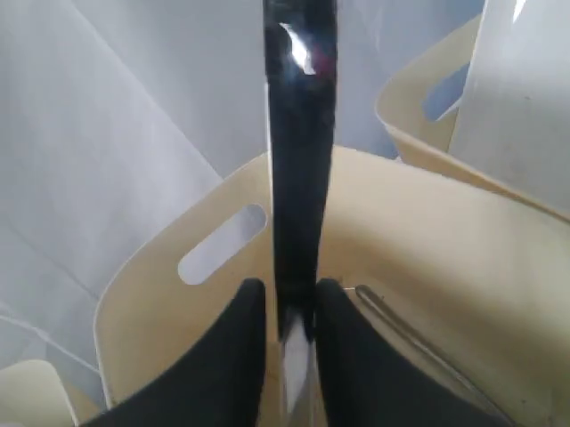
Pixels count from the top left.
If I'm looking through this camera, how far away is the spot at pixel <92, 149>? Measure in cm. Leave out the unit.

39.1

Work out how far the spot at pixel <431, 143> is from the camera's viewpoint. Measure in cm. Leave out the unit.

34.8

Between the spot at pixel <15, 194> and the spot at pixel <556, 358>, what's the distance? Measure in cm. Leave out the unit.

39.7

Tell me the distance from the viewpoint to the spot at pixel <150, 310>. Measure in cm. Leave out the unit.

29.5

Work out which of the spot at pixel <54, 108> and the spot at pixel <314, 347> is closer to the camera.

spot at pixel <314, 347>

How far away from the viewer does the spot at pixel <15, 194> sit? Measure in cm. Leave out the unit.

37.0

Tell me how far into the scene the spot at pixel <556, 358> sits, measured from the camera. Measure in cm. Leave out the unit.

21.8

